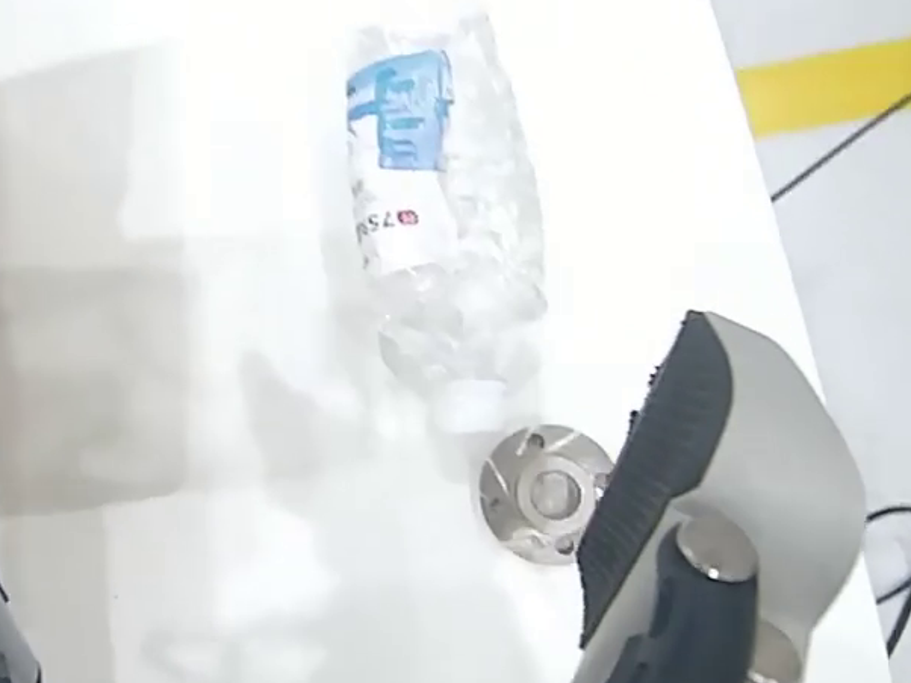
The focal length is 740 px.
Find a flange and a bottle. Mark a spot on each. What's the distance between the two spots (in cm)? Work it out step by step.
Flange: pixel (545, 498), depth ~ 30.2 cm
Bottle: pixel (438, 202), depth ~ 29.1 cm
Gap in the image plane ~ 12.8 cm
Depth gap = 30.2 - 29.1 = 1.1 cm
Straight-line distance = sqrt(gap in the image plane**2 + depth gap**2) = sqrt(12.8**2 + 1.1**2) = 12.8 cm
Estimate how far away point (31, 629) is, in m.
0.33
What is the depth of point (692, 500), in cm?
8.3
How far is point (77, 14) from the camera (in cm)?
38.6
